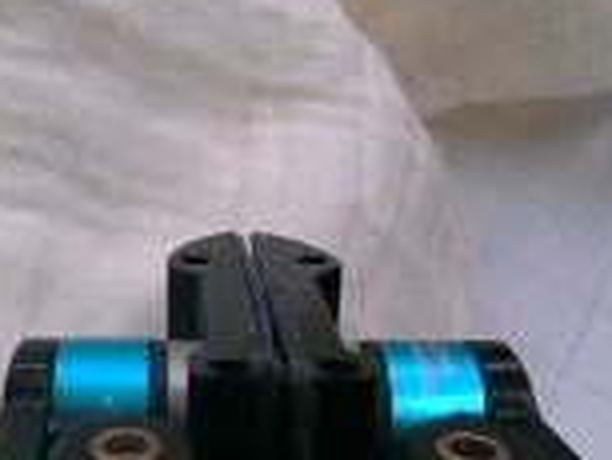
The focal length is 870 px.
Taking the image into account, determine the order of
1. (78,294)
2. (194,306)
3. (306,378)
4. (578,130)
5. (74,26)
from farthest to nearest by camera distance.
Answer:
(578,130) → (74,26) → (78,294) → (194,306) → (306,378)

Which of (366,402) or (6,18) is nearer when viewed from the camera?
(366,402)

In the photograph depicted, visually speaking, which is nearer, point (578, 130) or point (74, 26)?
point (74, 26)

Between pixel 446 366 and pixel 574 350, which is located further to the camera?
pixel 574 350

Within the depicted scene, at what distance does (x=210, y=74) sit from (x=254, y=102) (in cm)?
1.0

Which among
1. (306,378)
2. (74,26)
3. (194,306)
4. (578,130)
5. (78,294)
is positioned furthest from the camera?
(578,130)

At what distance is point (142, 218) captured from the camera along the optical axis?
0.156m

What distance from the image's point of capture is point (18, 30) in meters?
0.157

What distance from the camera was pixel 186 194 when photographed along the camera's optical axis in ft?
0.530

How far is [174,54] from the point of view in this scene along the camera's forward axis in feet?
0.555

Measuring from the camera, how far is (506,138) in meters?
0.213

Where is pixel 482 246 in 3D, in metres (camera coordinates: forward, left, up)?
(0.190, -0.036, -0.004)

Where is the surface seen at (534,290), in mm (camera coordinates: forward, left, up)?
(184, -45, -12)

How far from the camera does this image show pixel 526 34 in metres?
0.205

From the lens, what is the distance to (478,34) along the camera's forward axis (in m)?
0.205

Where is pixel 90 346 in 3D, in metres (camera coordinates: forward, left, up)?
(0.086, 0.022, -0.012)

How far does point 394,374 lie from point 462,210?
112 millimetres

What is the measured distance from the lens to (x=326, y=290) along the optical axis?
105mm

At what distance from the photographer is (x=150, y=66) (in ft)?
0.548

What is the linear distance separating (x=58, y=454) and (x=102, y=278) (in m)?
0.076

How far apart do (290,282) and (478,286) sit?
90mm

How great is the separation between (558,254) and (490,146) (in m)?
0.032

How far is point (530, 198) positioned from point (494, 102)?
3.1 centimetres
